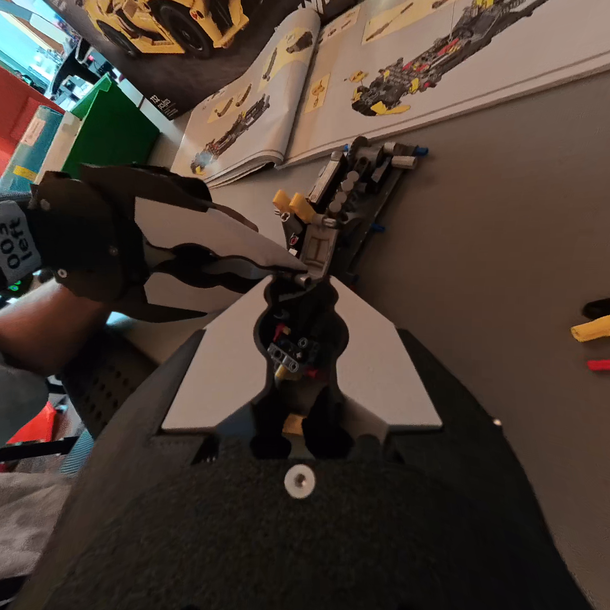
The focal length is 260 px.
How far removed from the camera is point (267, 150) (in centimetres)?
26.2

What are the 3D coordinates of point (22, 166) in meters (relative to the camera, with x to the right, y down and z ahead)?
(-0.966, -0.474, 0.875)

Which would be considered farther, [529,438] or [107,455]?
[529,438]

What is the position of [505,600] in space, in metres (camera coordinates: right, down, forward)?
(0.029, 0.043, 0.037)

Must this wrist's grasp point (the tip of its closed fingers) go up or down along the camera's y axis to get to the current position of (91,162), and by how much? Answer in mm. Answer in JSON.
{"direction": "up", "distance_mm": 225}

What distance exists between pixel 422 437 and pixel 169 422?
2.44 inches

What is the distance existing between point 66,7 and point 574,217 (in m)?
0.626

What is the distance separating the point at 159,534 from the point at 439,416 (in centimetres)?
6.3

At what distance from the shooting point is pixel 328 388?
0.173m

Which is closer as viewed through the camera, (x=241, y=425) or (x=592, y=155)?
(x=241, y=425)

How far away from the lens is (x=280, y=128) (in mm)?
264

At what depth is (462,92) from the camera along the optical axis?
0.599ft

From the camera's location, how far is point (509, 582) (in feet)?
0.125

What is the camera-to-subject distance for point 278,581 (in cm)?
3.8

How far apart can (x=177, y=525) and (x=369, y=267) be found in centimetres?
16.9

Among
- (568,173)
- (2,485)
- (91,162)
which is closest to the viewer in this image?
(568,173)

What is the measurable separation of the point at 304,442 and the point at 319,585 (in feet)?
0.473

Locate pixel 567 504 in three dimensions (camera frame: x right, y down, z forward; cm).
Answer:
(10.8, 8.2, 10.5)

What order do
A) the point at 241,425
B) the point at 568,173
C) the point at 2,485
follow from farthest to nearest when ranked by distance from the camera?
1. the point at 2,485
2. the point at 568,173
3. the point at 241,425

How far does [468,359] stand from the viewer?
13.8 centimetres

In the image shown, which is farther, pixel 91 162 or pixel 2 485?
pixel 91 162

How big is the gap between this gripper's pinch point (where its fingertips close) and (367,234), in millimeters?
73

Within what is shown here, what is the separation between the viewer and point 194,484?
0.049 metres

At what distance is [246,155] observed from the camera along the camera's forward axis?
0.291m

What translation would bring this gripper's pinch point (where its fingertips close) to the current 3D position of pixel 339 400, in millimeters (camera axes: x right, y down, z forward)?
(10, 42, -81)

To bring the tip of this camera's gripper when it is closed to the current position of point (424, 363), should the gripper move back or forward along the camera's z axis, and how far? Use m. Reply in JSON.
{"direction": "back", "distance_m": 0.072}
